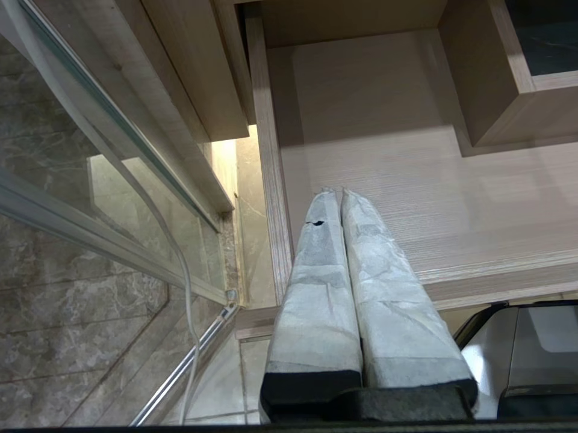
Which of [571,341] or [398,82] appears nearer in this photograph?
[571,341]

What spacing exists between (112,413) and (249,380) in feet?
0.680

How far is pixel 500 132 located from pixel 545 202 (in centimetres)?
10.4

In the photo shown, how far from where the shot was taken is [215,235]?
0.642m

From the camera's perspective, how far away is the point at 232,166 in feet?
2.295

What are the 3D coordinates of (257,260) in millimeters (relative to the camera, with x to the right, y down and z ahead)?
(-57, 80, 681)

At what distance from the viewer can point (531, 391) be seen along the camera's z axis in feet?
1.310

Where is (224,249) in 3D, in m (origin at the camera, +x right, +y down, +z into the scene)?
(-0.109, 0.057, 0.650)

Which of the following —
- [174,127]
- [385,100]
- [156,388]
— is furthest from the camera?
[156,388]

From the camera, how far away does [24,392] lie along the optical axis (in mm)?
587

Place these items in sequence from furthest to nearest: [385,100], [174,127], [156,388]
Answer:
[156,388]
[385,100]
[174,127]

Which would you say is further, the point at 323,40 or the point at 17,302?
the point at 17,302

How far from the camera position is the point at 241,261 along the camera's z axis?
664mm

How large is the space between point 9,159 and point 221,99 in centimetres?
29.8

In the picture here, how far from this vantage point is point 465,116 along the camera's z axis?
470 mm

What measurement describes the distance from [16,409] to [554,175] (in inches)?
32.37

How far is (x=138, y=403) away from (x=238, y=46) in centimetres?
52.5

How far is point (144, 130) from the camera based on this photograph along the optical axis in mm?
358

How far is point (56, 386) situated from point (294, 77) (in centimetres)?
57.8

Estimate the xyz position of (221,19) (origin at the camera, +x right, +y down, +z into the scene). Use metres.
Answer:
(-0.062, -0.180, 0.353)

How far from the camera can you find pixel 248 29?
0.384 metres

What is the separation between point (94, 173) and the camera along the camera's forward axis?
264 millimetres

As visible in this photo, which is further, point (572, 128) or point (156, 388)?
point (156, 388)
